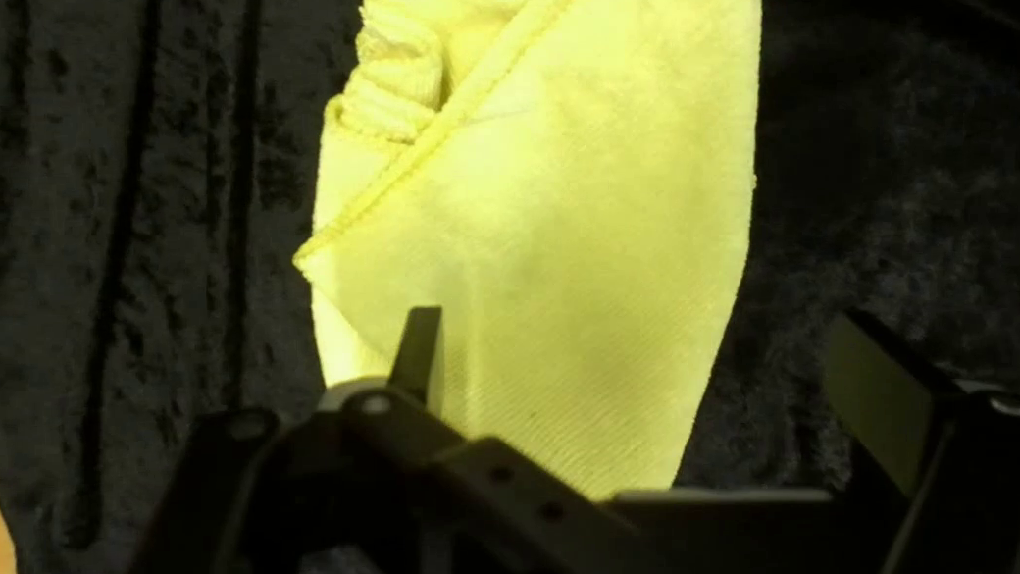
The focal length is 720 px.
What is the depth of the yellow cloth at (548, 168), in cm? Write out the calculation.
Real size ≈ 11.4 cm
Edges: (325, 122), (749, 210)
Size in pixels = √((749 − 325)² + (210 − 122)²) = 433 px
Depth = focal length × real size / size in pixels = 720 × 11.4 / 433 = 19.0 cm
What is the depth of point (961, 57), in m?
0.214
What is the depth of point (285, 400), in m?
0.271
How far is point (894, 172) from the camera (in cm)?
22.7
